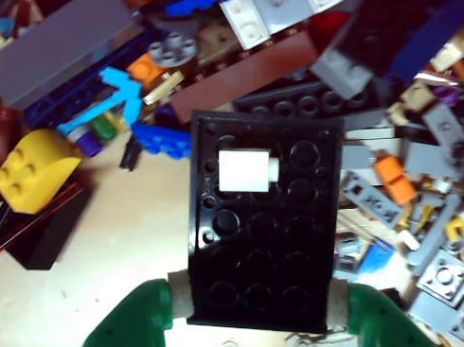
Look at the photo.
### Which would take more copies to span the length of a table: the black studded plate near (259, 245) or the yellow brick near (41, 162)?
the yellow brick

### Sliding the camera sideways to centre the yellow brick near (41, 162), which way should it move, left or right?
left

